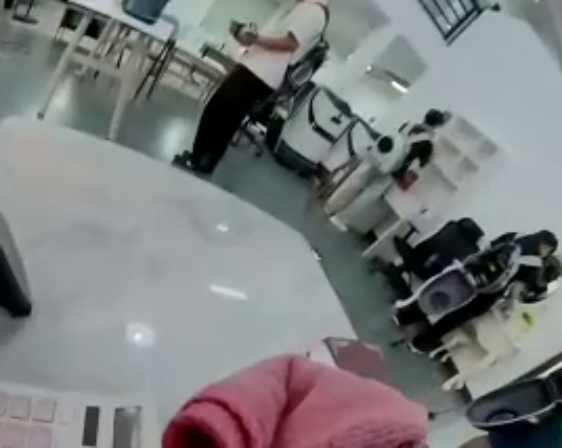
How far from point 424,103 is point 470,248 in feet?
6.934

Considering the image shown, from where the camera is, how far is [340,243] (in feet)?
11.129

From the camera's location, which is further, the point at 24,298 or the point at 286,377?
the point at 24,298

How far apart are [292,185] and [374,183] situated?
3.385 ft

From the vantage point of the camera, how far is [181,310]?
1.136 ft

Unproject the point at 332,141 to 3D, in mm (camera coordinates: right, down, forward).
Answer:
(670, -1103, 4300)

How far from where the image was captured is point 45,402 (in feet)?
0.539

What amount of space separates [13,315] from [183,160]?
7.931 feet

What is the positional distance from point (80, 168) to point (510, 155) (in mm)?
3922

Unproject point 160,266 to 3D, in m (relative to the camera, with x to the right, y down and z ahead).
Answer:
(-0.151, 0.049, 0.381)

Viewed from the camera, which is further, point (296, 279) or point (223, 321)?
point (296, 279)

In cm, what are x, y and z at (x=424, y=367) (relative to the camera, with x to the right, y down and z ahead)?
(134.2, 124.2, 253.7)

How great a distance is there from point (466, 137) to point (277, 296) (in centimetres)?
393.8

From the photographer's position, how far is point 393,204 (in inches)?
148.58

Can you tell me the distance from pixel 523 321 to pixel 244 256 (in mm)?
3161

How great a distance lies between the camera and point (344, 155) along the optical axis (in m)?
4.545

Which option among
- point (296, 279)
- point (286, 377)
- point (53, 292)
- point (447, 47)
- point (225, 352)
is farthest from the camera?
point (447, 47)

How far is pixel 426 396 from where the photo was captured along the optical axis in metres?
2.177

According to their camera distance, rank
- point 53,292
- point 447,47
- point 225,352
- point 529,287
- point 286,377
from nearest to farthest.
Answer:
point 286,377 → point 53,292 → point 225,352 → point 529,287 → point 447,47

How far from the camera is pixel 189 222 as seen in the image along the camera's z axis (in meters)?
0.498

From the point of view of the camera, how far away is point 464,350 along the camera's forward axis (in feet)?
8.827

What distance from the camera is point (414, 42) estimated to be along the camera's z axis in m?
4.248

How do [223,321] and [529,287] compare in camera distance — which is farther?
[529,287]
